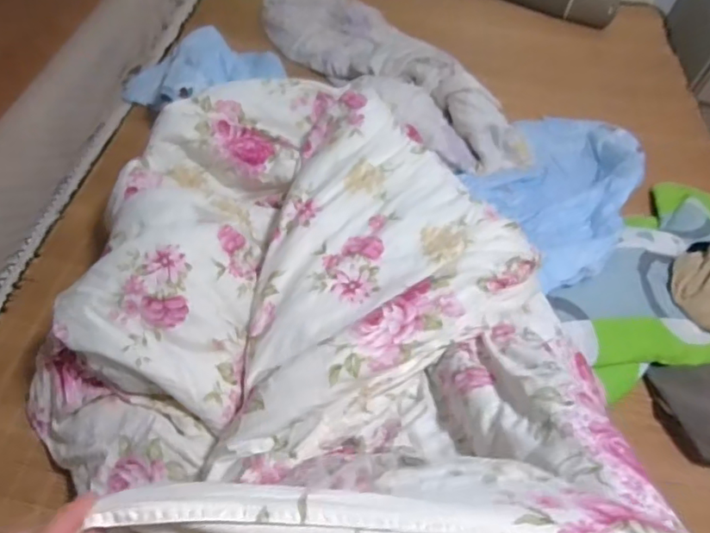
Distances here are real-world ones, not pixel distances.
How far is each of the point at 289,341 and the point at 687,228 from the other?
0.910m

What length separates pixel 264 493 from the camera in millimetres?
326

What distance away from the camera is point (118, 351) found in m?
0.728

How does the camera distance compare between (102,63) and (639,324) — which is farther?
(102,63)

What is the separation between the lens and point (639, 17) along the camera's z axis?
1630 millimetres

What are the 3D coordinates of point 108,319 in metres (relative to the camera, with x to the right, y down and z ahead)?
(-0.352, 0.075, 0.738)

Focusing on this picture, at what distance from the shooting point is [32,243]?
102.9cm

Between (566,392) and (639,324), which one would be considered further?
(639,324)

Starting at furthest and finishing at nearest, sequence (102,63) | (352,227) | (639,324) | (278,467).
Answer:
(102,63) > (639,324) > (352,227) > (278,467)

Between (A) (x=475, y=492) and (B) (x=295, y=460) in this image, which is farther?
(B) (x=295, y=460)

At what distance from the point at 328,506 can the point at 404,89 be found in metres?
1.066

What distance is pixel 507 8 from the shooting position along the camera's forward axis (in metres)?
1.736

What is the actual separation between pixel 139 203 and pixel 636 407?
92.9 centimetres

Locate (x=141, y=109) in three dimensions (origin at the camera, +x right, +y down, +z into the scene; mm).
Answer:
(-541, -396, 1300)

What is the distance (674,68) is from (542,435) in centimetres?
138.6

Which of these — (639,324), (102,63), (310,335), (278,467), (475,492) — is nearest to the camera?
(475,492)

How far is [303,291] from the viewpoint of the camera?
2.650 ft

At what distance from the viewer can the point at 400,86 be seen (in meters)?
1.228

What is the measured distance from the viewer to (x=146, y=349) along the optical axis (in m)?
0.735

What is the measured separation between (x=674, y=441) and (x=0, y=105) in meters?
1.310

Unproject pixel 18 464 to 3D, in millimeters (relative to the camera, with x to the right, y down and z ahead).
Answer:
(-518, 304, 795)

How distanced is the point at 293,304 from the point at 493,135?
707mm

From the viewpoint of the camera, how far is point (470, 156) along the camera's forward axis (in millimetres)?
1244
